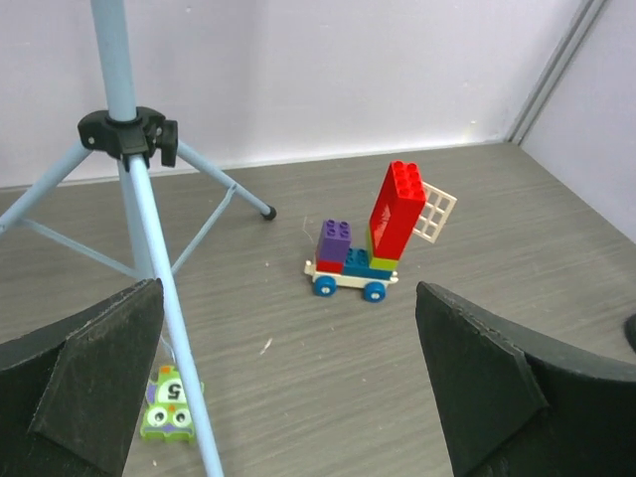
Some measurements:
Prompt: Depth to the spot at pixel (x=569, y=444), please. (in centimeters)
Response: ~6.9 centimeters.

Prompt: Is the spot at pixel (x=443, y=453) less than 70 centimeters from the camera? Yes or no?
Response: Yes.

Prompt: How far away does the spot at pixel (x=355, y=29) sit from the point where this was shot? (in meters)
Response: ~0.649 meters.

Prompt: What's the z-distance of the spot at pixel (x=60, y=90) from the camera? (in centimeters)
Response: ~53.9 centimeters.

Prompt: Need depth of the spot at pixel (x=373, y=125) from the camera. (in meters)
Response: ~0.795 meters.

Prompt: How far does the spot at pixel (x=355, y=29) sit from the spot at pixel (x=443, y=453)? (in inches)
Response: ~22.7 inches.

